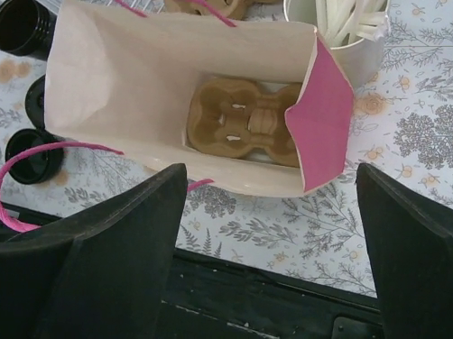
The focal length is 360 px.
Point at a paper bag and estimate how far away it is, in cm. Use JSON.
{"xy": [125, 72], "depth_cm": 33.9}
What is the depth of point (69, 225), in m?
0.082
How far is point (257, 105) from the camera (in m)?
0.437
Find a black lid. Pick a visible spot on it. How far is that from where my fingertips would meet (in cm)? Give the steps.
Where the fingertips would meet: pixel (270, 172), depth ≈ 14.9 cm
Black lid: pixel (35, 95), depth ≈ 47.9 cm
Forward = object depth - fingertip depth = 47.9 - 14.9 = 33.0 cm
Right of the fingertips ≈ -32.4 cm
Down from the fingertips ≈ -6.2 cm
Straight-line distance = √(forward² + right² + down²) = √(33.0² + (-32.4)² + (-6.2)²) = 46.7 cm
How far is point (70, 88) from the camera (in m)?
0.287
